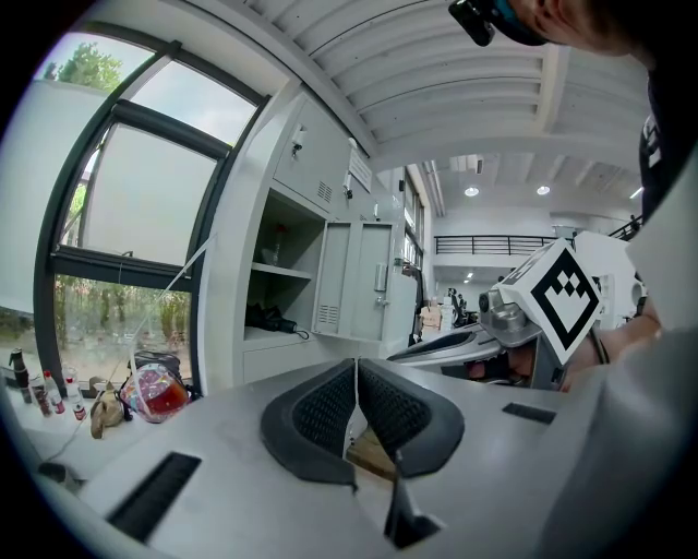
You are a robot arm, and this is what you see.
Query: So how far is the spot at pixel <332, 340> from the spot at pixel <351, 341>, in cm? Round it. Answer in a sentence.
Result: Going straight from the spot at pixel <332, 340> to the spot at pixel <351, 341> covers 15 centimeters.
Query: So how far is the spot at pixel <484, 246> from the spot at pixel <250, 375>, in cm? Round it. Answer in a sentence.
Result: Going straight from the spot at pixel <484, 246> to the spot at pixel <250, 375> covers 704 centimeters.
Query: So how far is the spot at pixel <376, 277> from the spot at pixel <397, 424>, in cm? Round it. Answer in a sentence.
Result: Going straight from the spot at pixel <376, 277> to the spot at pixel <397, 424> covers 50 centimeters.
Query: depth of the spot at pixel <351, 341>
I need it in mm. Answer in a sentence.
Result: From the viewpoint of this photo, the spot at pixel <351, 341> is 776 millimeters away.
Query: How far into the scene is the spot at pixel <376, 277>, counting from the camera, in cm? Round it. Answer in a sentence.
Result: The camera is separated from the spot at pixel <376, 277> by 55 centimeters.
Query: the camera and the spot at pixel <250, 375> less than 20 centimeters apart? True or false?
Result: False
